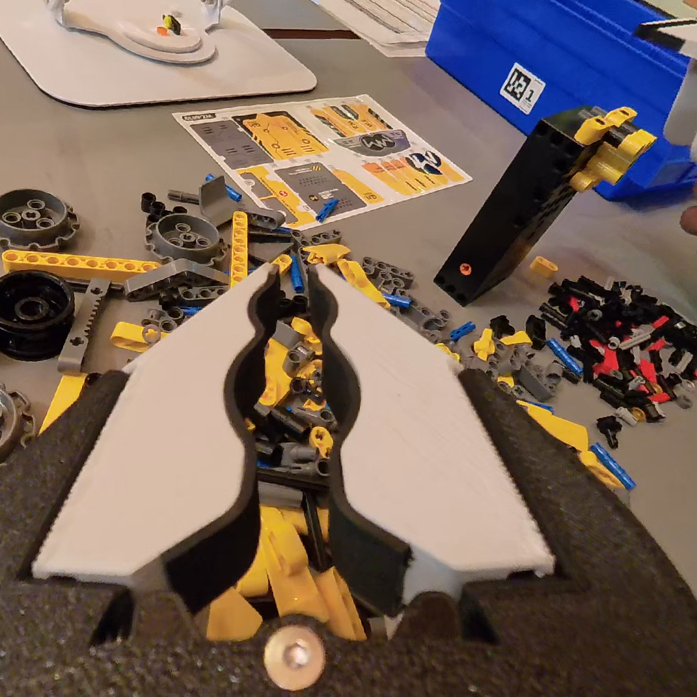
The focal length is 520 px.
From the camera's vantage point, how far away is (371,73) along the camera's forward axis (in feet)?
1.601

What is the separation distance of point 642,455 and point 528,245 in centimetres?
12.4

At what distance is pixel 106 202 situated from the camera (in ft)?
0.850

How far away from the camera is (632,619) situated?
64 mm

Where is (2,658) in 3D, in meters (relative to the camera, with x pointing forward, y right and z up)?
(0.053, -0.037, -0.032)

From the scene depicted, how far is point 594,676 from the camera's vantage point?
0.193 feet

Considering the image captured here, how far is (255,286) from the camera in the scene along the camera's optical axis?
0.119 meters

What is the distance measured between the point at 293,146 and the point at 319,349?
0.628 feet

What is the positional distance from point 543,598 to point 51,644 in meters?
0.055

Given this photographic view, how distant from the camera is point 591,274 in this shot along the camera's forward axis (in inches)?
15.02

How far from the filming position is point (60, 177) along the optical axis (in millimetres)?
258

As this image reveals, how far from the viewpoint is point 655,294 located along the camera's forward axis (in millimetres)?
393

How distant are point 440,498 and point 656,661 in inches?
1.08

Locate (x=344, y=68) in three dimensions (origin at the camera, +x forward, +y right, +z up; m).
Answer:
(0.478, -0.007, 0.265)

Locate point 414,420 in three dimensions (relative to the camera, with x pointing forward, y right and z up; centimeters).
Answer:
(8.7, 1.0, -1.1)

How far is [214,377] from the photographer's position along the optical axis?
0.092 metres
